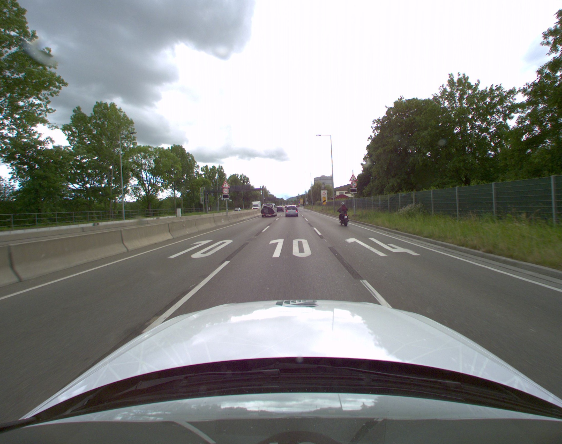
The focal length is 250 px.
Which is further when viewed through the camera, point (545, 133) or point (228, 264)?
point (545, 133)

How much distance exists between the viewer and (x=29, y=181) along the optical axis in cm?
2672

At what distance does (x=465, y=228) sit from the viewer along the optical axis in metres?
9.12

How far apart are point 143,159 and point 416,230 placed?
169 ft

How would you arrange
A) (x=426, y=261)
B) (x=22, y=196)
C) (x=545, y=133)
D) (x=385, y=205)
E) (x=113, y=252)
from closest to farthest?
1. (x=426, y=261)
2. (x=113, y=252)
3. (x=545, y=133)
4. (x=385, y=205)
5. (x=22, y=196)

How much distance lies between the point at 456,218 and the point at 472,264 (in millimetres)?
5655

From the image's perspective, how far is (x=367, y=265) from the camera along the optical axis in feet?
20.3

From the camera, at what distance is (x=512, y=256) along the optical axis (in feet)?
19.5

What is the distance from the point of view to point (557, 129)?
1272cm

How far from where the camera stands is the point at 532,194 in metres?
8.73

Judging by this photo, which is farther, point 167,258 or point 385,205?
point 385,205

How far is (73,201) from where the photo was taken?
36.6 m

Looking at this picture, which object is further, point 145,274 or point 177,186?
point 177,186

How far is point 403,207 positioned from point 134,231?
1676 centimetres

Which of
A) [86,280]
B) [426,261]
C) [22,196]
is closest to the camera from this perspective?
[86,280]

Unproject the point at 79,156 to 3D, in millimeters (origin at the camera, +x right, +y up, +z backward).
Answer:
(-24829, 8117, -31870)

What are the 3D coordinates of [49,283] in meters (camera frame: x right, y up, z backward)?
(-4.71, -1.22, -5.46)

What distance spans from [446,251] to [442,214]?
6.31 m

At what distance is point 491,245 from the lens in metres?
6.91

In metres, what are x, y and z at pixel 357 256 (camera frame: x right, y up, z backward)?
(2.24, -0.98, -7.32)

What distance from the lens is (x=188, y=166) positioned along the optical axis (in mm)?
60948

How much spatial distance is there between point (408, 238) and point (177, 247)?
9.41 m

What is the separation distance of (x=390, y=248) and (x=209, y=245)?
6770 mm
